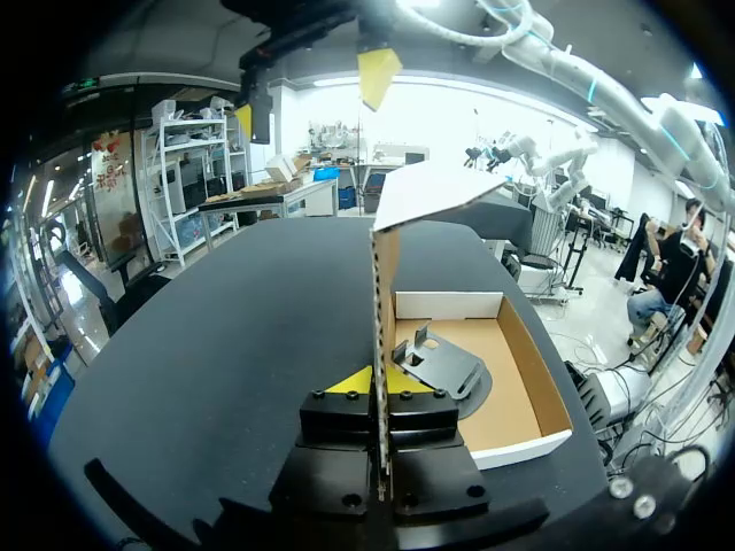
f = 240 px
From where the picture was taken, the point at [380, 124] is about 12.5 ft away.
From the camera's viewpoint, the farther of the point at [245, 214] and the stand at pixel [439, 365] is the point at [245, 214].
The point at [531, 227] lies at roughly 3.5 ft from the camera.
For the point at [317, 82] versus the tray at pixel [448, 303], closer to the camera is the tray at pixel [448, 303].
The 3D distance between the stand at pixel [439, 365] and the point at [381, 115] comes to 15.6 ft.
